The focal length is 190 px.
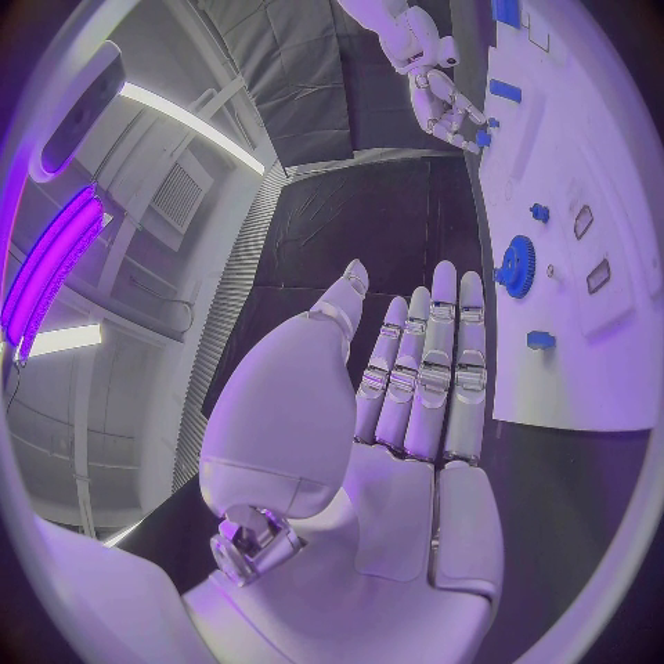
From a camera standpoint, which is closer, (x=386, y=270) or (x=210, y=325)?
(x=386, y=270)

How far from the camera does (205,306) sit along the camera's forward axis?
59.58 inches

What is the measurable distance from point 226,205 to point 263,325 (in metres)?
1.682

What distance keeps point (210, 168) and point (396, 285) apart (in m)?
2.549

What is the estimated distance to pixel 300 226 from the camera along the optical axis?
1069mm

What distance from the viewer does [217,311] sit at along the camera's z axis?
1393mm

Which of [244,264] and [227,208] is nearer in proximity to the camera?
[244,264]

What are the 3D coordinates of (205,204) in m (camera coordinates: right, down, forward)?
(-1.571, -1.267, 1.770)

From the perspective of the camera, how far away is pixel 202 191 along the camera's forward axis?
5.550ft

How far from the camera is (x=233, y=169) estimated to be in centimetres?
199.1

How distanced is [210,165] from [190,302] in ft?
4.695

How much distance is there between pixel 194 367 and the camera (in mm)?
1394

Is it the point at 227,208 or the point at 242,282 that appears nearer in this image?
the point at 242,282

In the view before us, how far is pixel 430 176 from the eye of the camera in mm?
807

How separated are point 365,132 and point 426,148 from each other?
17.37 inches

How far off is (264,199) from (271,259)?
0.709m

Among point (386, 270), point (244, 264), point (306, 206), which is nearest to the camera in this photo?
point (386, 270)

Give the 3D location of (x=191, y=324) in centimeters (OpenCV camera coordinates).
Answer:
(-142.9, -8.0, 156.5)

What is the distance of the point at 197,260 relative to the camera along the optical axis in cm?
169.3

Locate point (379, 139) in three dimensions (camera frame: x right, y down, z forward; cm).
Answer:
(31.5, -110.4, 104.3)

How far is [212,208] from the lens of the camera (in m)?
1.809

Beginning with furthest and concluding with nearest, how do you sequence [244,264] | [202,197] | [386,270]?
[202,197] > [244,264] > [386,270]

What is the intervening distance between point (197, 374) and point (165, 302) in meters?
0.981
